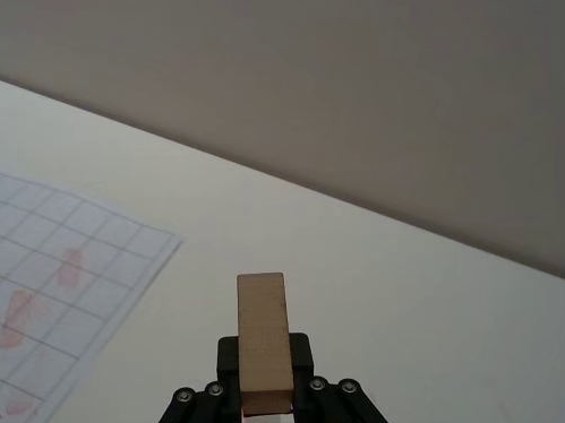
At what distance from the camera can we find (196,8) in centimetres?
33.8

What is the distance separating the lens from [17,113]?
0.401m

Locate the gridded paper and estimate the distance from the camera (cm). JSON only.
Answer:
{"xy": [3, 292], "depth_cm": 27.9}

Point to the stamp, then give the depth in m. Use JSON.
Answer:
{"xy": [263, 331], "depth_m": 0.157}

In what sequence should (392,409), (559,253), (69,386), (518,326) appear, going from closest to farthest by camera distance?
(69,386)
(392,409)
(518,326)
(559,253)

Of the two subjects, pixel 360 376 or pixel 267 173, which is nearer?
pixel 360 376

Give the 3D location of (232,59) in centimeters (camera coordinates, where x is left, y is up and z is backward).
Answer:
(3.9, 11.9, -35.3)

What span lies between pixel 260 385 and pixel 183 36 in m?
0.297

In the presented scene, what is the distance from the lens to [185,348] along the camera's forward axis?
27.4cm

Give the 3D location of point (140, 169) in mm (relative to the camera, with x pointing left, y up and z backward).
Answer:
(121, 36, -375)

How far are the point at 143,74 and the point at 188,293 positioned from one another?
0.685 feet

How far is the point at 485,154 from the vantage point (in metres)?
0.327

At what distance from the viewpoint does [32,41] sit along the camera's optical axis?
41.3 centimetres

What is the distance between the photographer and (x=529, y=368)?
298 millimetres

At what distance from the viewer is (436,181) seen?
35.5 centimetres

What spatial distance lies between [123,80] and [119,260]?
0.603 feet

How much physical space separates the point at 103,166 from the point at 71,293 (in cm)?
12.6

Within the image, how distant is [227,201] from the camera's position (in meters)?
0.362

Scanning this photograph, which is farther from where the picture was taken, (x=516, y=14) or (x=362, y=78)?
(x=362, y=78)
